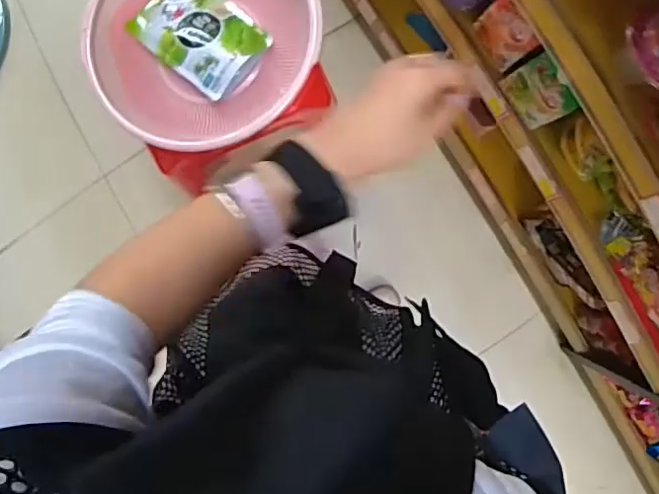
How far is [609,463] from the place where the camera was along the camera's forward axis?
1.319 meters

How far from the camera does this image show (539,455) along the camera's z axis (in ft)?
1.223

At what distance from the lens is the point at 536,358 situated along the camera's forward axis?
1337 mm

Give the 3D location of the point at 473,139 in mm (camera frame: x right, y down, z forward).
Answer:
(279, -207, 1143)

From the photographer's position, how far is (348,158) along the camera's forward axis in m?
0.400

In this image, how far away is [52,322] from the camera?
0.977 ft

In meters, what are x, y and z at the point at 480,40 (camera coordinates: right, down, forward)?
(0.212, -0.291, 0.808)

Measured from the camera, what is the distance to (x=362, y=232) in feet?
4.261

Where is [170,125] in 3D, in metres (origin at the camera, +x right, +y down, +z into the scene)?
(-0.226, -0.167, 0.829)

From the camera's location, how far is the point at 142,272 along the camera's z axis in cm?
35.7

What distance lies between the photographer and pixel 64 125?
1.275 meters

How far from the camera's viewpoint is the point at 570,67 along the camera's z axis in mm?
579
